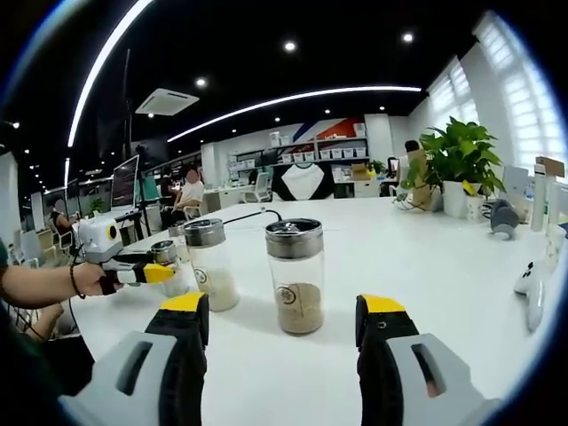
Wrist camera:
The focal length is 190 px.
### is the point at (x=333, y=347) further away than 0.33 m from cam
no

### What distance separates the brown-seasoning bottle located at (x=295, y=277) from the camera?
0.159 m

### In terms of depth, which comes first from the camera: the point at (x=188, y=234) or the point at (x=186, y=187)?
the point at (x=188, y=234)

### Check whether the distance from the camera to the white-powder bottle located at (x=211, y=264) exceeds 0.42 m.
no

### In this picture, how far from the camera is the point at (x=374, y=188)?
2.522 m

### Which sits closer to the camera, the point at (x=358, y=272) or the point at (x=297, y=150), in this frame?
the point at (x=358, y=272)

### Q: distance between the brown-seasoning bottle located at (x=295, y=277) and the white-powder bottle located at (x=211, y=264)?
0.112 m

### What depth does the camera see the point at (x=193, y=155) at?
5.551 m

